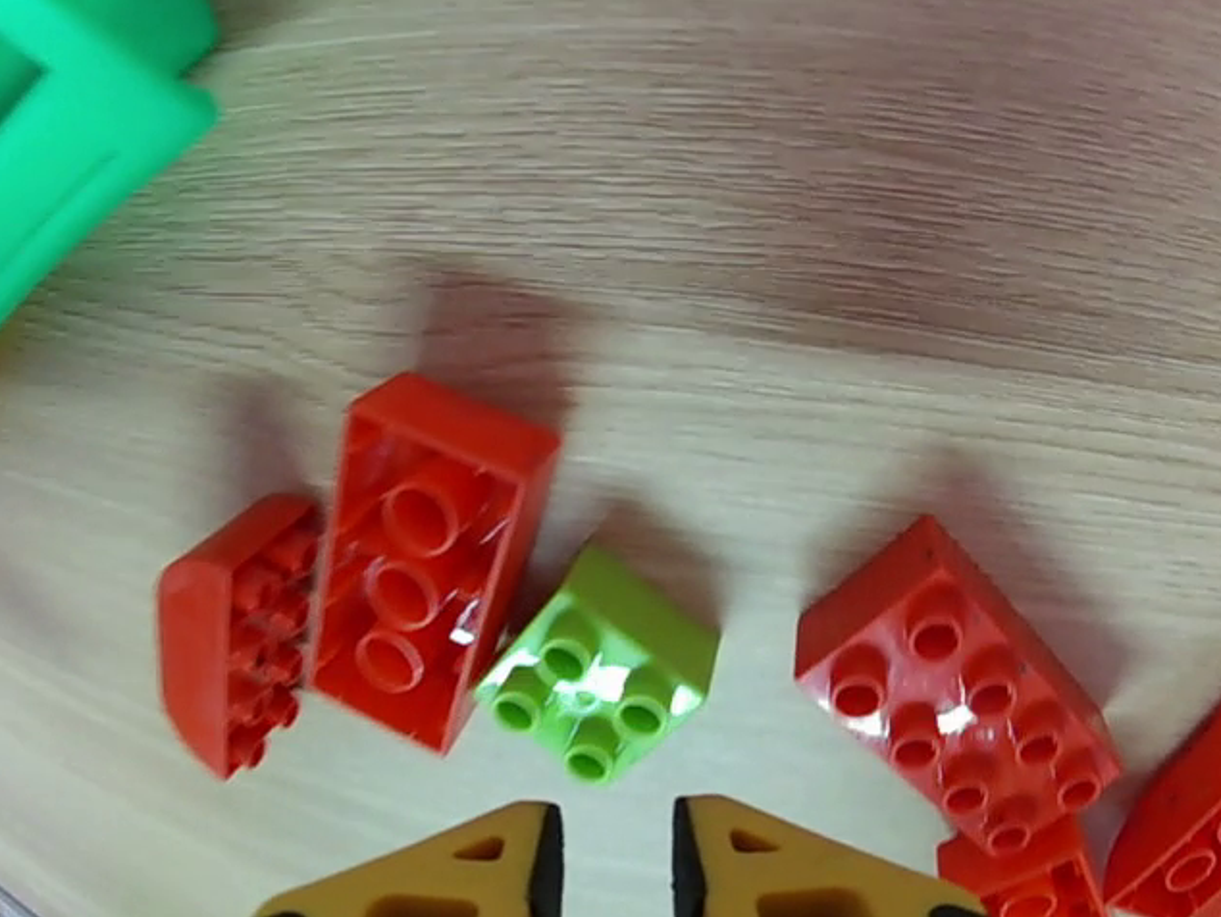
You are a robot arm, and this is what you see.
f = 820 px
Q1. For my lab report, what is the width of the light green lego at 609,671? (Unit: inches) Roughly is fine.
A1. Around 1 inch, I'd say.

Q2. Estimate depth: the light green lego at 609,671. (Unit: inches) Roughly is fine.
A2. Looks like 5 inches.

